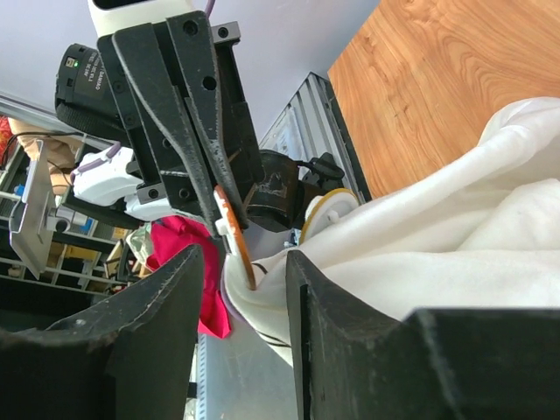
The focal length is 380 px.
Please report the left/right offset of the thin orange-rimmed brooch seen at (236, 237) from the gripper. Answer in a sentence.
Answer: To be in line with the thin orange-rimmed brooch seen at (236, 237), the fingertips should slide 2 millimeters left.
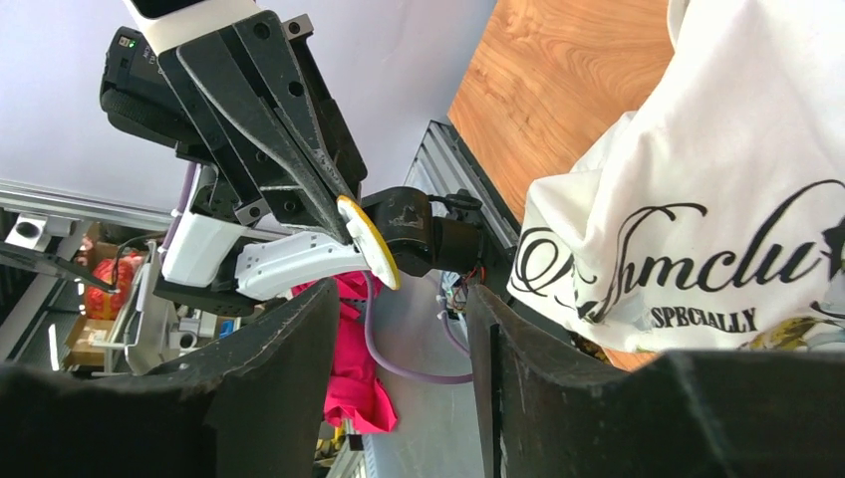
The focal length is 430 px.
Please report the left/right offset of the brooch seen at (369, 241) from the gripper. Answer in a sentence.
Answer: To be in line with the brooch seen at (369, 241), the fingertips should slide 16 millimeters left.
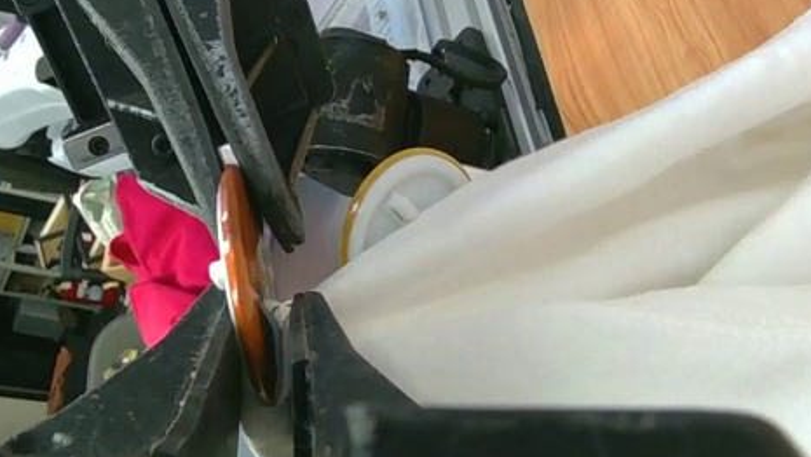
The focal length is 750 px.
Please report the left/right offset of the brooch seen at (245, 266) from the gripper. Answer in a sentence.
Answer: To be in line with the brooch seen at (245, 266), the fingertips should slide 3 millimeters left.
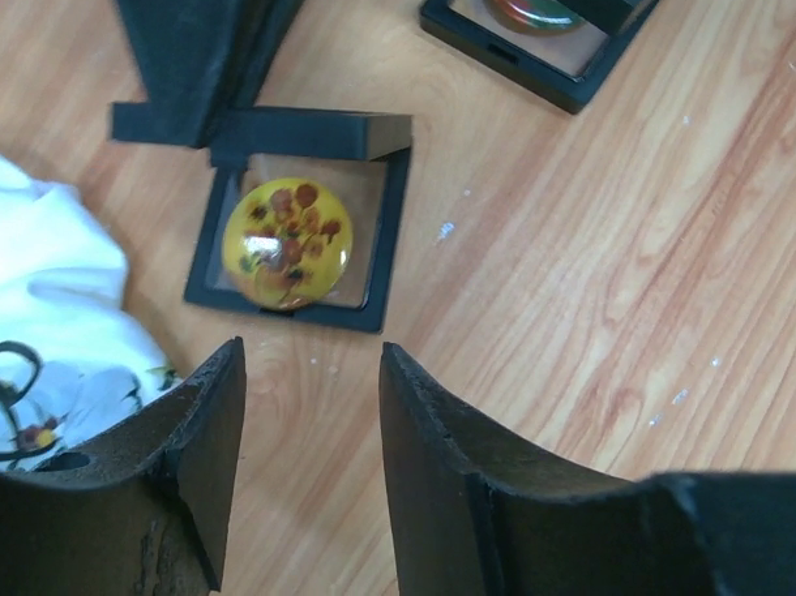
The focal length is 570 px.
Please report the left/right offset of the brooch seen at (287, 244) from the gripper. Answer in a sentence.
Answer: To be in line with the brooch seen at (287, 244), the fingertips should slide 8 millimeters left.
